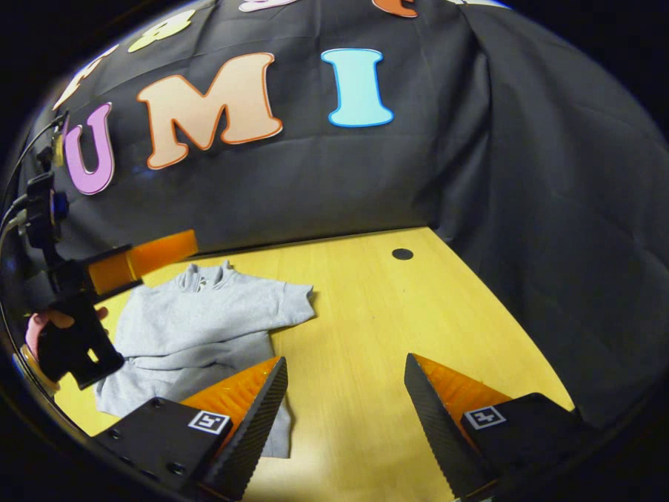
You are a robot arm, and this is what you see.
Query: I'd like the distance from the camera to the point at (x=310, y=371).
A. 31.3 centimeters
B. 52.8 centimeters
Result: A.
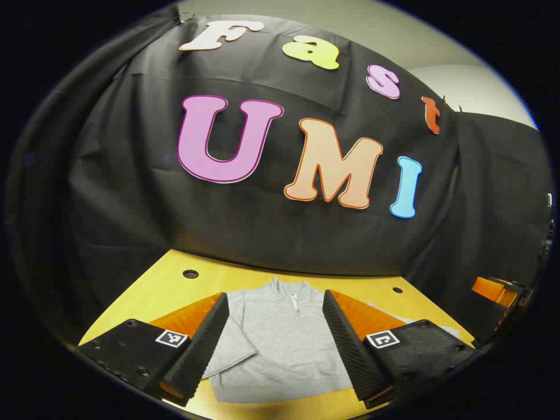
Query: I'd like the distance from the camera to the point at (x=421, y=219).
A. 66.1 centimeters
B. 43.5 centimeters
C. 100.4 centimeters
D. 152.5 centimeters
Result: A.
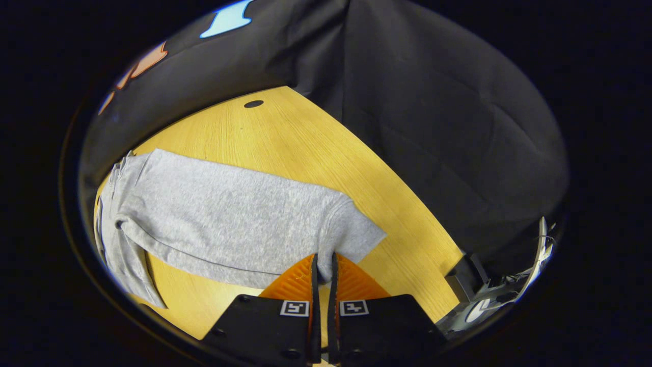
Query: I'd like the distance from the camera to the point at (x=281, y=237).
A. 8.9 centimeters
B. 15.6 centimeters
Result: B.
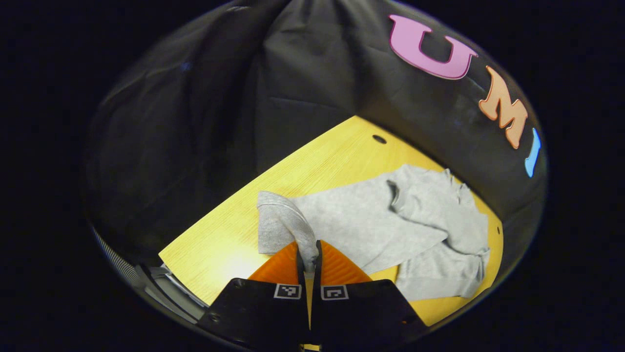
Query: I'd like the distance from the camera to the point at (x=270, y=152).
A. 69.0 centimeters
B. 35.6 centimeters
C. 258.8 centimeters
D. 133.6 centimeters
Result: A.
